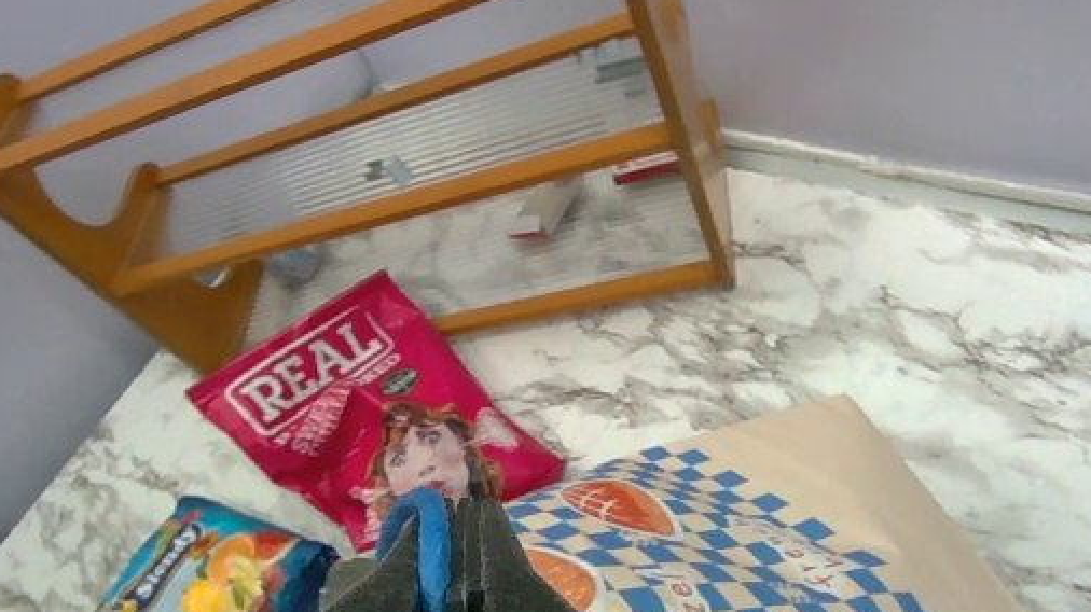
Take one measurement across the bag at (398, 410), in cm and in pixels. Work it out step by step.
Physical span: about 15.5 cm
Edges: (306, 498), (455, 358)
Span in the image = sqrt((455 - 306)^2 + (498 - 358)^2) = 204 px
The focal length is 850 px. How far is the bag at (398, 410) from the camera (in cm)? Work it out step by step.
Distance from the camera = focal length * physical span / span in the image = 850 * 15.5 / 204 = 64.6 cm
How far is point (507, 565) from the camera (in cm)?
10.7
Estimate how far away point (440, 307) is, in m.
0.76
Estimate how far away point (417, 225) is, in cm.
83.0
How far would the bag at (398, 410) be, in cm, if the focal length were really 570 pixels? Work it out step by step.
Distance from the camera = focal length * physical span / span in the image = 570 * 15.5 / 204 = 43.3 cm
